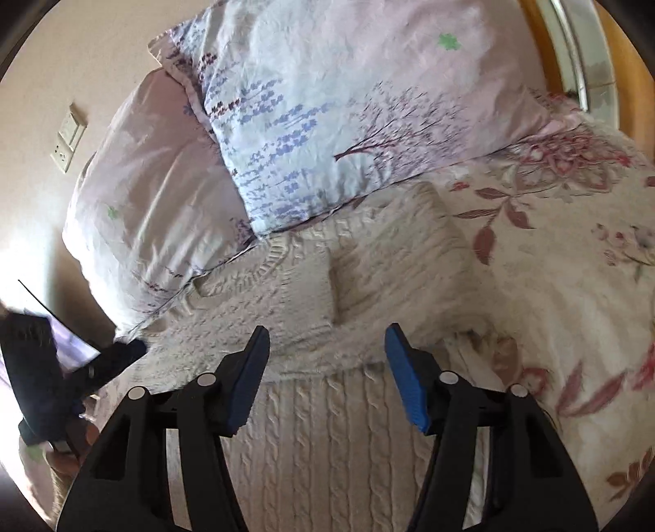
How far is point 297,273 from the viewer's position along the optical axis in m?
0.253

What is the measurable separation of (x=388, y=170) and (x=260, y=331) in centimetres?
20.4

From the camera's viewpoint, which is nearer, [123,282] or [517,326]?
[517,326]

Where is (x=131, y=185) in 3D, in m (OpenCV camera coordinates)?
(-0.289, -0.120, 0.276)

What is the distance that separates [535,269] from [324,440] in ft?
0.587

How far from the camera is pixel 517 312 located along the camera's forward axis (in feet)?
0.399

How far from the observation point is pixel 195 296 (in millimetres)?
360

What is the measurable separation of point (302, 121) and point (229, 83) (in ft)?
0.387

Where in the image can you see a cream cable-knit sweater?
(328,430)

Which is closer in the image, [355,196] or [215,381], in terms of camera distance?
[215,381]

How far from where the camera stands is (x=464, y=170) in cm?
22.4

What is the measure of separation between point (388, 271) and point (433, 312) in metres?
0.059

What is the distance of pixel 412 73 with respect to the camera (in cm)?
17.3

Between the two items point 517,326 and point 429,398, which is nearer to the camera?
point 429,398

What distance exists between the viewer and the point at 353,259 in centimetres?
22.0

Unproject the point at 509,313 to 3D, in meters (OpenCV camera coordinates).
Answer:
(0.114, 0.029, 0.125)

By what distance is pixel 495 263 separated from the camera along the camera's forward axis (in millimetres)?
151

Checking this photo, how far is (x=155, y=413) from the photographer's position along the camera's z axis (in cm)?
5.8

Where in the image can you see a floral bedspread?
(573, 262)
